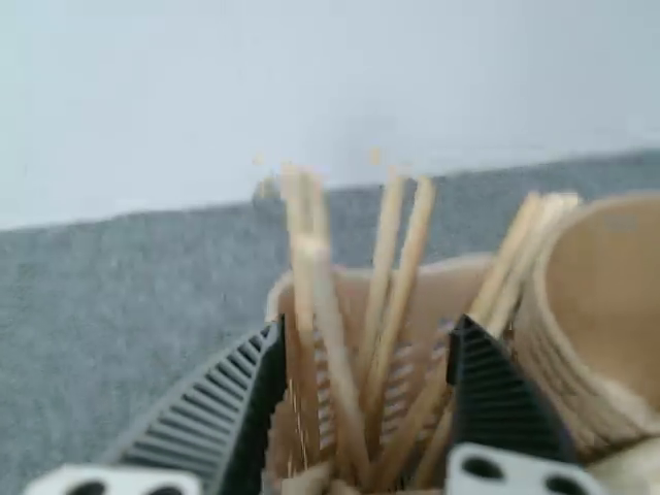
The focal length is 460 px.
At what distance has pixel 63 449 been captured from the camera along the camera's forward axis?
0.28 meters

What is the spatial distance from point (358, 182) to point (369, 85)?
0.328 feet

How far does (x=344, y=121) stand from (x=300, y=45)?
0.08 m

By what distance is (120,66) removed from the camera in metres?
0.35

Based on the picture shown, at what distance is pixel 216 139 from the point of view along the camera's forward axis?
41.3 centimetres

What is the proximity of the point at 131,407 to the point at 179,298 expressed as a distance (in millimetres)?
87

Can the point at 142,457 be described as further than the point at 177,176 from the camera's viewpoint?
No

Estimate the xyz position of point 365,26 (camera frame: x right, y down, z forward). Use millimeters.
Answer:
(29, -173, 358)

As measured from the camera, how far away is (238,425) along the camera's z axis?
3.38 inches

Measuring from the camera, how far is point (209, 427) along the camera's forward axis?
0.280ft

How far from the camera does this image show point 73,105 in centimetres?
37.0

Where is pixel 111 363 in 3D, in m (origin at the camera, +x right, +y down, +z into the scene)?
(-0.149, 0.077, 0.322)

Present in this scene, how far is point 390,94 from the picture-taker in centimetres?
40.5

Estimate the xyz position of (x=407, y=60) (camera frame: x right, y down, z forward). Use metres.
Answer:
(0.066, -0.157, 0.383)

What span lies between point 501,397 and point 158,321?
0.30 m

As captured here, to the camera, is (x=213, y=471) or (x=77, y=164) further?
(x=77, y=164)

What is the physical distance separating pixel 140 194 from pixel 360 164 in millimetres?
211

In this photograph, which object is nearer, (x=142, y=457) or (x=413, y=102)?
(x=142, y=457)

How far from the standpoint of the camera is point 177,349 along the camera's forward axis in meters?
0.33

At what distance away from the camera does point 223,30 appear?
0.34 meters

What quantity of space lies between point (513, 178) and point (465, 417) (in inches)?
15.93
